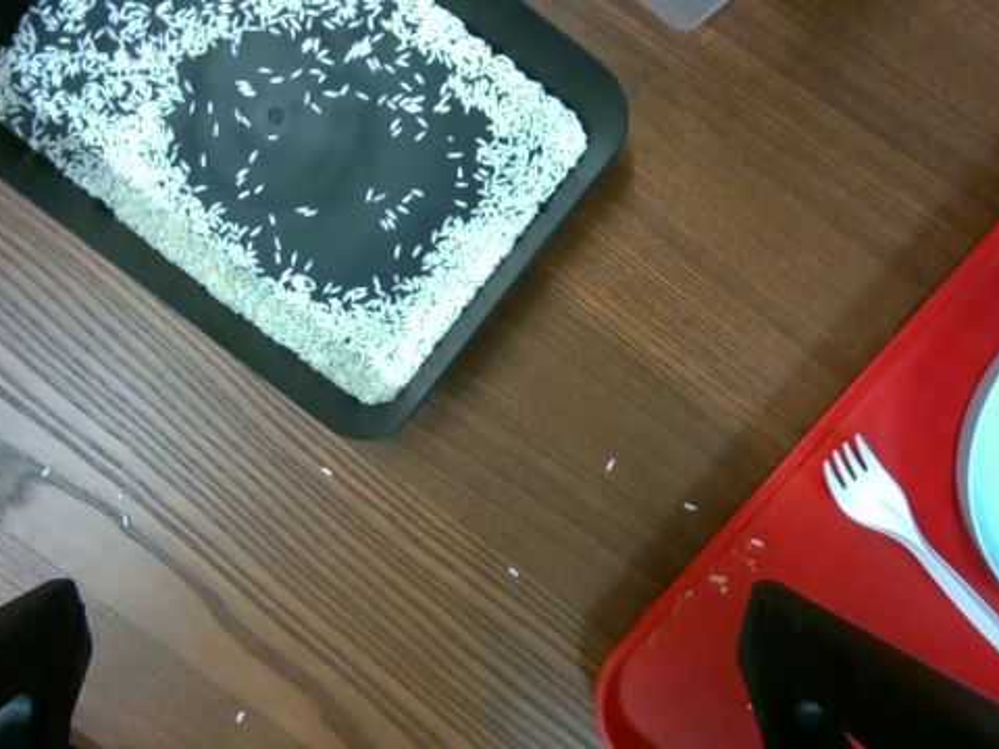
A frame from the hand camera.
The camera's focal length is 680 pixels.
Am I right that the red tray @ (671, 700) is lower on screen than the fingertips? Yes.
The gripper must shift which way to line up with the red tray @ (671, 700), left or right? Right.
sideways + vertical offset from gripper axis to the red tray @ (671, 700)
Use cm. 12.9 centimetres to the right, then 22.7 centimetres down.
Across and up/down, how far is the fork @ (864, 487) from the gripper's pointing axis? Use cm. 21.1 centimetres to the right, then 11.5 centimetres down.
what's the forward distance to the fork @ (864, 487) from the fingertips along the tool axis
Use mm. 191 millimetres.
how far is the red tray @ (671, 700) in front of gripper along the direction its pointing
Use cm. 16.4 centimetres.
